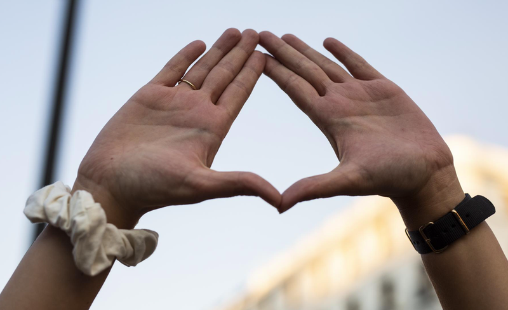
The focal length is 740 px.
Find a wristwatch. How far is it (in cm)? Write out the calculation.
Position in the image: (451, 225)
Opposite edges: (414, 247), (491, 202)
Size in the image = √((491 − 414)² + (247 − 202)²) = 89 px
Physical size ≈ 6.5 cm
Distance from the camera = focal length × physical size ÷ size in the image = 740 × 6.5 ÷ 89 = 54.0 cm
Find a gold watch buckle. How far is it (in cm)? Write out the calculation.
Position in the image: (428, 239)
Opposite edges: (421, 226), (439, 252)
Size in the image = √((439 − 421)² + (252 − 226)²) = 32 px
Physical size ≈ 2.3 cm
Distance from the camera = focal length × physical size ÷ size in the image = 740 × 2.3 ÷ 32 = 53.2 cm
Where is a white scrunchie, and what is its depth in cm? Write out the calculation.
Position in the image: (89, 229)
Opposite edges: (31, 195), (143, 260)
Size in the image = √((143 − 31)² + (260 − 195)²) = 129 px
Physical size ≈ 8.6 cm
Distance from the camera = focal length × physical size ÷ size in the image = 740 × 8.6 ÷ 129 = 49.3 cm
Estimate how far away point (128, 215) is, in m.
0.530
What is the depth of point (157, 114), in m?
0.579
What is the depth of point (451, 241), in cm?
53.3
